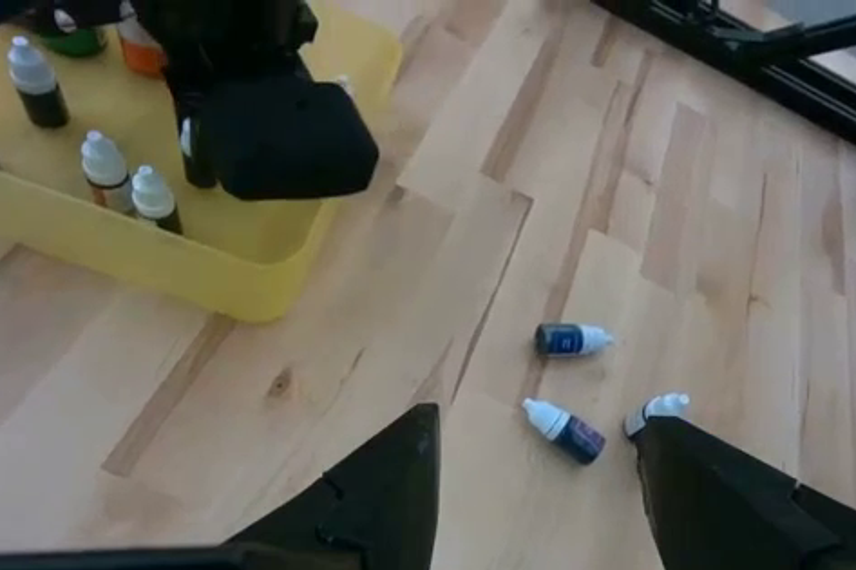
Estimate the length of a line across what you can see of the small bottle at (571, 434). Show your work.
Actual size ≈ 4.8 cm
Edges: (525, 400), (598, 454)
Size in pixels = √((598 - 525)² + (454 - 400)²) = 91 px
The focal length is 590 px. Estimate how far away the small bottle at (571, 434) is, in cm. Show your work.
Depth = focal length · actual size / size in pixels = 590 · 4.8 / 91 = 31.1 cm
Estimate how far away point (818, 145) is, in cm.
57.3
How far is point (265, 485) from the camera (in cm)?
26.9
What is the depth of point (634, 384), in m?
0.363
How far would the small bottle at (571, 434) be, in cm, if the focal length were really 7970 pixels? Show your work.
Depth = focal length · actual size / size in pixels = 7970 · 4.8 / 91 = 420.4 cm
